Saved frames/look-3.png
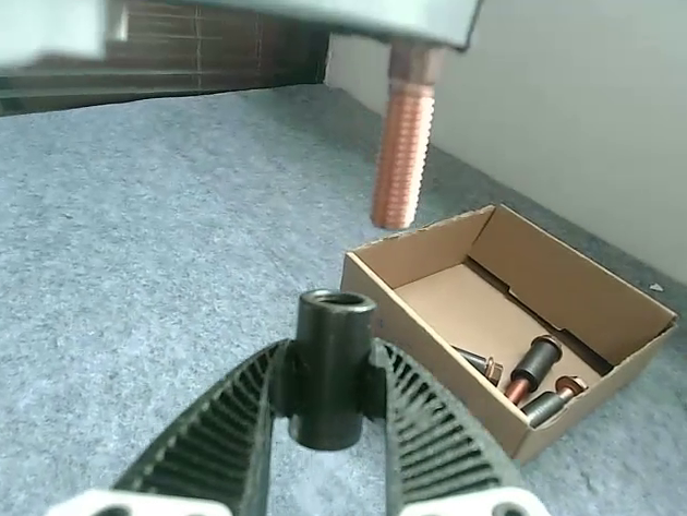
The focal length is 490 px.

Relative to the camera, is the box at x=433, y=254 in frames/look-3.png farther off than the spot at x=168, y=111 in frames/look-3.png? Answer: no
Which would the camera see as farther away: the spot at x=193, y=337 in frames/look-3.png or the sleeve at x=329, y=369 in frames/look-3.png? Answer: My answer is the spot at x=193, y=337 in frames/look-3.png.
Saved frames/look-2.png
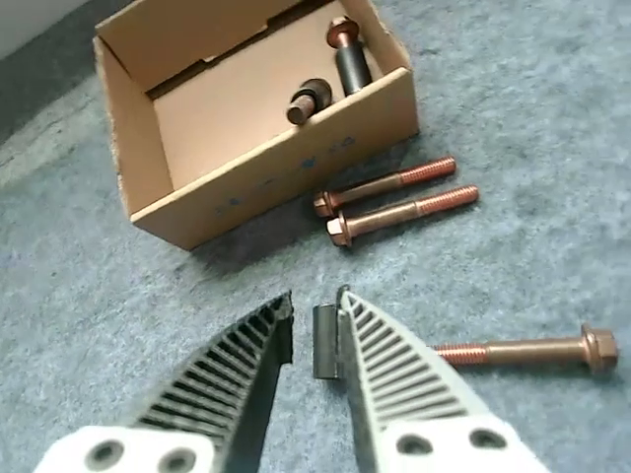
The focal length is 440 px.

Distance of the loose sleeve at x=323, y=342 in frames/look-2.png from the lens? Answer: Maybe 205 millimeters.
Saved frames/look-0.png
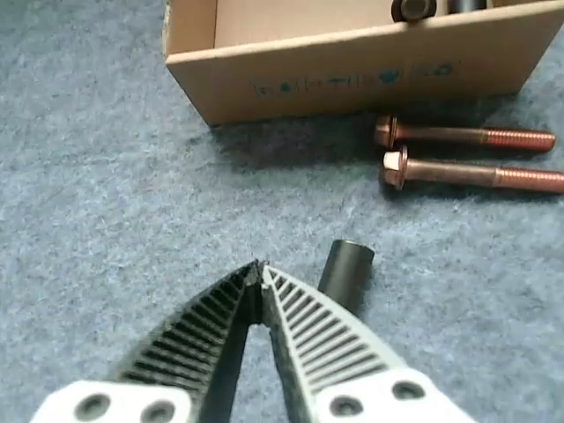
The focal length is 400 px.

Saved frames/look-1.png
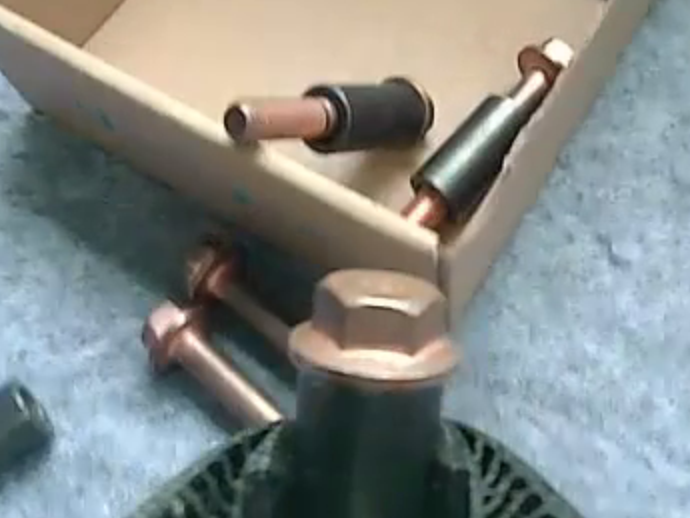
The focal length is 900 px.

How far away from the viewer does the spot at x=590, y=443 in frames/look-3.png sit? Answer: 280 millimeters from the camera.
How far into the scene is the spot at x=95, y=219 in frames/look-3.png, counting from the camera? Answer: Estimated at 402 millimeters.
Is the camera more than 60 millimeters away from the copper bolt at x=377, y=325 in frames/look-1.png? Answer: yes
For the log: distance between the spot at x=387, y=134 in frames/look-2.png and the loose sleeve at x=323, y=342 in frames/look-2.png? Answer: I get 111 millimeters.
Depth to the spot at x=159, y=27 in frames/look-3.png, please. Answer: Close to 613 millimeters.
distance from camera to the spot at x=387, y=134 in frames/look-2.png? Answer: I'd say 232 millimeters.
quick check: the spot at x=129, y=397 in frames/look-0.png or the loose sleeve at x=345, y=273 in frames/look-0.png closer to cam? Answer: Looks like the spot at x=129, y=397 in frames/look-0.png.
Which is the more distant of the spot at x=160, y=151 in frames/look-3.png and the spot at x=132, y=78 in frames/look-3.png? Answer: the spot at x=132, y=78 in frames/look-3.png
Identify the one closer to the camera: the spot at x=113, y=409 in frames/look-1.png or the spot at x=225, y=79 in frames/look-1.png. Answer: The spot at x=113, y=409 in frames/look-1.png, it seems.
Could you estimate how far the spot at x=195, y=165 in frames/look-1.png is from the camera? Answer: Around 238 millimeters.
